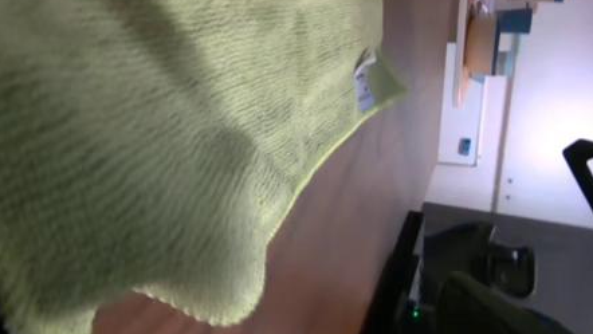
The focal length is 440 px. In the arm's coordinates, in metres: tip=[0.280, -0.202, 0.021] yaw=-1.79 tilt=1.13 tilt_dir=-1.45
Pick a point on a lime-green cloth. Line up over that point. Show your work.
Lime-green cloth: pixel (112, 42)
Spot straight below the gripper: (136, 260)
Offset right in the picture: about -0.010 m
Offset up in the picture: about 0.053 m
Picture right, in the arm's axes = (cos(yaw), sin(yaw)) = (cos(-1.79), sin(-1.79)) = (-0.217, -0.976)
Picture up, in the arm's axes = (-sin(yaw), cos(yaw)) = (0.976, -0.217)
Move = offset right * picture right + offset up * picture up = -0.010 * (-0.217, -0.976) + 0.053 * (0.976, -0.217) = (0.054, -0.002) m
Goal = tip + move = (0.280, -0.202) + (0.054, -0.002) = (0.334, -0.204) m
Distance to move = sqrt(0.054^2 + (-0.002)^2) = 0.054 m
Lined up before the move (within 0.02 m)? 0.054 >= 0.02, so no
